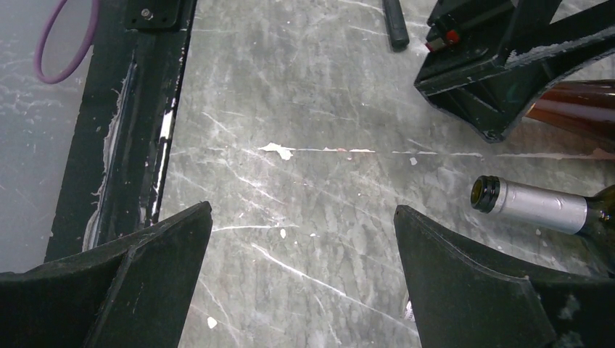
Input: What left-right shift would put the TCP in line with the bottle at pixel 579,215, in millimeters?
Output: 189 millimeters to the right
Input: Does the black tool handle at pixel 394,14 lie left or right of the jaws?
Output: right
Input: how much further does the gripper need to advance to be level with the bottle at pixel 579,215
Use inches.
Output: approx. 1.4 inches
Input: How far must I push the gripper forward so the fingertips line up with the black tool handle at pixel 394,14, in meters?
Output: approx. 0.254 meters
